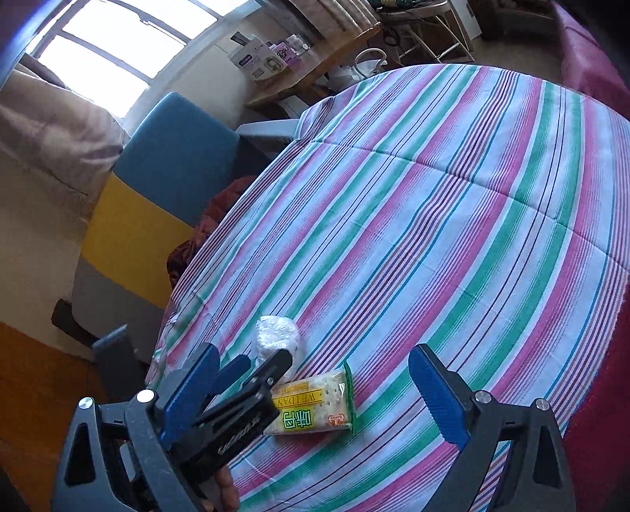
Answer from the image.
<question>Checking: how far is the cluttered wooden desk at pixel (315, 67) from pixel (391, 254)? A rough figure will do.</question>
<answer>~703 mm</answer>
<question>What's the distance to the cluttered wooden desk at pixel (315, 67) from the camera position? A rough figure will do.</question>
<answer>~539 mm</answer>
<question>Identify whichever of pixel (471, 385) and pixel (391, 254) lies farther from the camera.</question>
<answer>pixel (391, 254)</answer>
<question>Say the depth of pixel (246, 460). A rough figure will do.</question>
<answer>~213 mm</answer>
